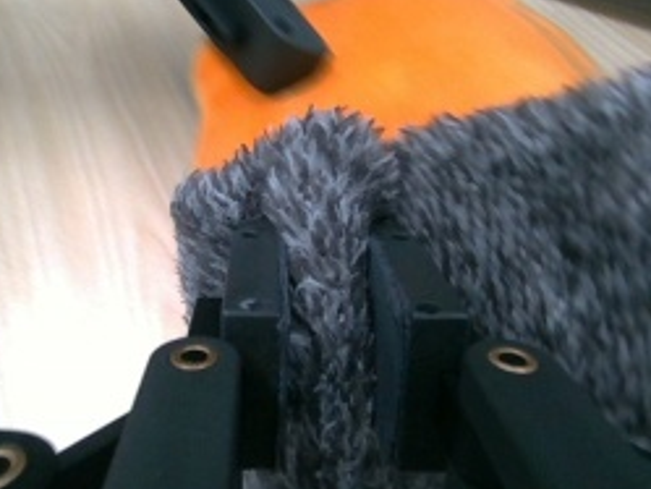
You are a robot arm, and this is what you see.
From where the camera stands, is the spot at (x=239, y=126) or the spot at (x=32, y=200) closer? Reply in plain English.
Between the spot at (x=239, y=126) and the spot at (x=32, y=200), the one closer to the camera is the spot at (x=239, y=126).
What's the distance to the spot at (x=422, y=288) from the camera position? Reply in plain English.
The distance between the lens and the spot at (x=422, y=288) is 2.8 in.
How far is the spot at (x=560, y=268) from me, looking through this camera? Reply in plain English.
From the viewpoint of this photo, the spot at (x=560, y=268) is 3.5 in away.
